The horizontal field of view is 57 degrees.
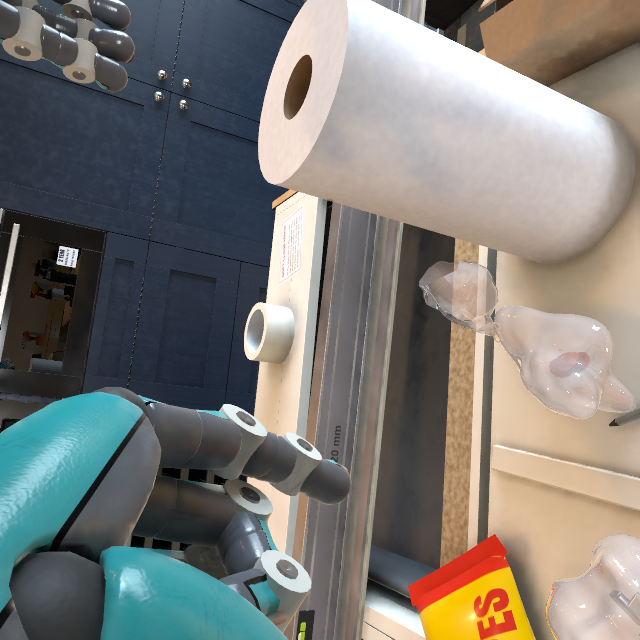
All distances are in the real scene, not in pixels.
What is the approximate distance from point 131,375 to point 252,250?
26.61 inches

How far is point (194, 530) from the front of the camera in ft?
0.333

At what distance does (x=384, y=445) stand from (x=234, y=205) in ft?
5.426

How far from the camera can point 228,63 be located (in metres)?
2.414

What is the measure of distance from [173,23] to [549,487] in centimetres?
237.7

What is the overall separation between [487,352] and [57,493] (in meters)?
0.531

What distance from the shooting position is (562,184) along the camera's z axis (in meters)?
0.417

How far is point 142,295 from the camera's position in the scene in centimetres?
212.5

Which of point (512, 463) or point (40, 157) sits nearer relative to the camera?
point (512, 463)

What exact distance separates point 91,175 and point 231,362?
841mm

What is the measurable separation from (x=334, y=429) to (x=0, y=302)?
5.135ft

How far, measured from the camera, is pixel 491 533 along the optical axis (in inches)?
20.11

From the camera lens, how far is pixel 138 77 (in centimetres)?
221.7

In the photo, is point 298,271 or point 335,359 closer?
point 335,359

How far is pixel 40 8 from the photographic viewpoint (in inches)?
7.18

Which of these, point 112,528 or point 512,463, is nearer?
point 112,528

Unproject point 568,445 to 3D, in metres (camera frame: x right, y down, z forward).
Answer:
(0.193, 0.097, 0.457)

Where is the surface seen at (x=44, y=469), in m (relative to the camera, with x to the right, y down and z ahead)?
(-0.029, 0.016, 0.063)

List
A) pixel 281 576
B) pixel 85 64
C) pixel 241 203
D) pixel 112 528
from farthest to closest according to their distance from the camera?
1. pixel 241 203
2. pixel 85 64
3. pixel 281 576
4. pixel 112 528

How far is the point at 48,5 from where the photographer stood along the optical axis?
6.887 ft

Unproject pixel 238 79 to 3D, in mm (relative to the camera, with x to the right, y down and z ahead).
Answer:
(-335, -990, 2427)

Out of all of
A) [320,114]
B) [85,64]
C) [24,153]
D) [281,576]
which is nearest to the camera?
[281,576]

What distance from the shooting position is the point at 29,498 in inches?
2.29
